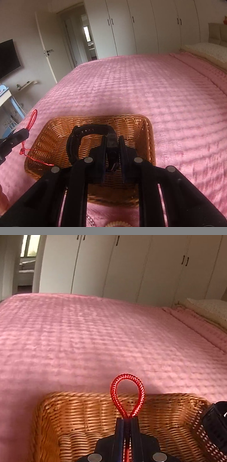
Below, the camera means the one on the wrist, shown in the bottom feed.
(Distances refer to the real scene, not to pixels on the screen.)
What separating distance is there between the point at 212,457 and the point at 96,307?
2.928ft

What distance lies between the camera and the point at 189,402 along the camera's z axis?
296 millimetres

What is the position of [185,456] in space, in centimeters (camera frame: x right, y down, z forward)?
(11.3, 16.9, 23.0)

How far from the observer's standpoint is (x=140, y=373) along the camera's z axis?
44.2 centimetres

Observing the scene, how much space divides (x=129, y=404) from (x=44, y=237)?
2055 millimetres

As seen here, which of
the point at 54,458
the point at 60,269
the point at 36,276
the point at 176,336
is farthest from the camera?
the point at 36,276

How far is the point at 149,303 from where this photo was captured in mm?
2138

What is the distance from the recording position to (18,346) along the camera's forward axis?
17.87 inches

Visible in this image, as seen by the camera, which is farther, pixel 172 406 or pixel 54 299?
pixel 54 299

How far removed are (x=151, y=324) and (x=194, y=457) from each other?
70.4 cm

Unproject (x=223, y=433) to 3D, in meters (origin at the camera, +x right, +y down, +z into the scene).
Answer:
(0.112, 0.082, 0.142)

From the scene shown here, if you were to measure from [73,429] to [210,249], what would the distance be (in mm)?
2581

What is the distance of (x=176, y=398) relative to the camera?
29.0 cm

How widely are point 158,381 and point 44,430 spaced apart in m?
0.303

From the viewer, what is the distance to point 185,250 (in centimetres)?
187.7

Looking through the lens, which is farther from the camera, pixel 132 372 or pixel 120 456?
pixel 132 372

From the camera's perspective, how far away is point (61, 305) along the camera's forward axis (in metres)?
0.892

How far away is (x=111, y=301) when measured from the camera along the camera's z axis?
47.83 inches

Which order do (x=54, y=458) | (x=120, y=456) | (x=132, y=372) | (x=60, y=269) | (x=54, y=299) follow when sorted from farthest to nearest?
1. (x=60, y=269)
2. (x=54, y=299)
3. (x=132, y=372)
4. (x=54, y=458)
5. (x=120, y=456)

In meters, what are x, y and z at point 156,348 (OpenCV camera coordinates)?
(0.146, -0.001, 0.609)

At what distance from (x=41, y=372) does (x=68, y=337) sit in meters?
0.204

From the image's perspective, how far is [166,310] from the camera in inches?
50.77

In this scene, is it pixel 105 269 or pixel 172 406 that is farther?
pixel 105 269
